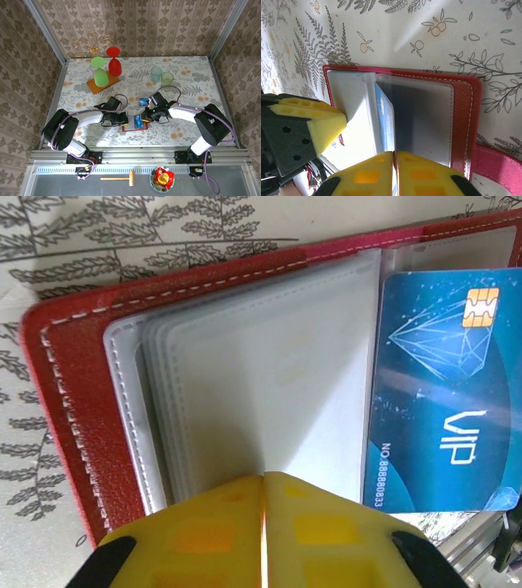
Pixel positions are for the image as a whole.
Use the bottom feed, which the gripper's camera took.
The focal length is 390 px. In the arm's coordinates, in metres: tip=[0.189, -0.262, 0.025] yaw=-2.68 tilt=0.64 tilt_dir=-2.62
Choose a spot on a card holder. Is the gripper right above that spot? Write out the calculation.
Card holder: pixel (64, 371)
Spot straight below the gripper: (235, 465)
Offset right in the image ≈ -0.035 m
Offset up in the image ≈ 0.042 m
Image right, in the arm's axes = (cos(yaw), sin(yaw)) = (cos(-2.68), sin(-2.68)) = (-0.895, -0.445)
Image up, in the arm's axes = (-sin(yaw), cos(yaw)) = (0.445, -0.895)
Move = offset right × image right + offset up × image up = -0.035 × (-0.895, -0.445) + 0.042 × (0.445, -0.895) = (0.050, -0.022) m
New position = tip + move = (0.189, -0.262) + (0.050, -0.022) = (0.239, -0.284) m
Length of the move = √(0.050² + (-0.022)²) = 0.055 m
Lined up (within 0.02 m)? 0.055 ≥ 0.02, so no
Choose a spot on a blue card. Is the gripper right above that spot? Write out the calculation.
Blue card: pixel (450, 399)
Spot straight below the gripper: (235, 465)
Offset right in the image ≈ 0.062 m
Offset up in the image ≈ 0.008 m
Image right, in the arm's axes = (cos(yaw), sin(yaw)) = (cos(-2.68), sin(-2.68)) = (-0.895, -0.445)
Image up, in the arm's axes = (-sin(yaw), cos(yaw)) = (0.445, -0.895)
Move = offset right × image right + offset up × image up = 0.062 × (-0.895, -0.445) + 0.008 × (0.445, -0.895) = (-0.052, -0.035) m
New position = tip + move = (0.189, -0.262) + (-0.052, -0.035) = (0.137, -0.297) m
Length of the move = √((-0.052)² + (-0.035)²) = 0.063 m
Lined up (within 0.02 m)? 0.063 ≥ 0.02, so no
